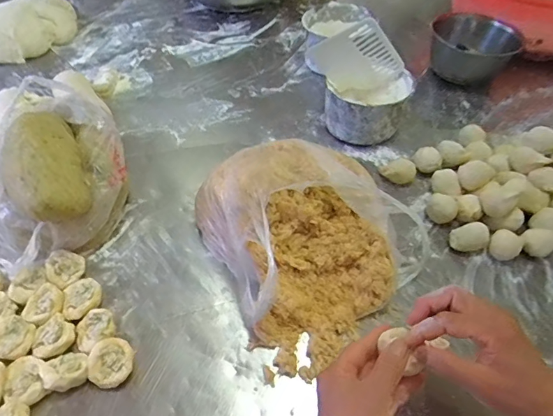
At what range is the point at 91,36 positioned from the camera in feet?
3.257

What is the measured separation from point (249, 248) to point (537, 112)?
0.605m

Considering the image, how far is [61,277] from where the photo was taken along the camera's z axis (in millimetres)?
532

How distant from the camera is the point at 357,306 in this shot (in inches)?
20.23

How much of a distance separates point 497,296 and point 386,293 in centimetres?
15.1

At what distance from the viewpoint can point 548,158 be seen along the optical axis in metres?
0.626

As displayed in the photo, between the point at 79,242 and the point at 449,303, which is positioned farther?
the point at 79,242

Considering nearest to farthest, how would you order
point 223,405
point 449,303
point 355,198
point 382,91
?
point 449,303 → point 223,405 → point 355,198 → point 382,91

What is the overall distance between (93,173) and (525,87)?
2.552ft

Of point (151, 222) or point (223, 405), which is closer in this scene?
point (223, 405)

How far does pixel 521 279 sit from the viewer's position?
1.851 feet

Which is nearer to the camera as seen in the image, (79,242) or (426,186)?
(79,242)

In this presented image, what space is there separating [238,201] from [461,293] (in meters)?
0.262

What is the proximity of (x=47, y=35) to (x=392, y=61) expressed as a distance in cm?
77.0

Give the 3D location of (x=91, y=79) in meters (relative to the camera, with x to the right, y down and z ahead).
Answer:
(-0.380, -0.264, 0.847)

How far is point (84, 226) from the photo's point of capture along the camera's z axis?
54.8 centimetres

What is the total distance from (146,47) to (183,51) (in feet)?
0.281

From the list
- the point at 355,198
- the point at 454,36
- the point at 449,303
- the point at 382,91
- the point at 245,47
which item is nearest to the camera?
the point at 449,303

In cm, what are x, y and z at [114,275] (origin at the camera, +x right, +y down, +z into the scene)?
(-22.1, 9.2, 55.7)

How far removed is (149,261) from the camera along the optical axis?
22.52 inches

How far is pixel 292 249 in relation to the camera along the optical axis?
54.2 cm

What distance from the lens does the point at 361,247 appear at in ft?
1.753

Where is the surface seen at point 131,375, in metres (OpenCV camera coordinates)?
(-0.167, 0.193, 0.465)
